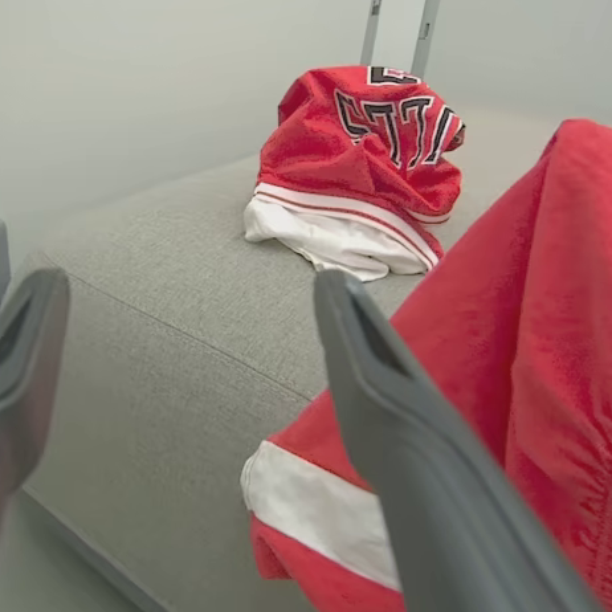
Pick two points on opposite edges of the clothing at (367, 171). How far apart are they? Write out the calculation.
Physical size ≈ 15.7 cm
Edge pixels: (266, 143), (457, 197)
Size in pixels = √((457 - 266)² + (197 - 143)²) = 198 px
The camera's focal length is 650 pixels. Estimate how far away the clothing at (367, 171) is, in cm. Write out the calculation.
Distance from the camera = focal length · physical size / size in pixels = 650 · 15.7 / 198 = 51.5 cm
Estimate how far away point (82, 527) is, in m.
0.536
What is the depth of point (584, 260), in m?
0.185
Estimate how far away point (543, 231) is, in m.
0.198
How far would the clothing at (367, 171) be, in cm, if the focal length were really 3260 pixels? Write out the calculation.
Distance from the camera = focal length · physical size / size in pixels = 3260 · 15.7 / 198 = 258.5 cm
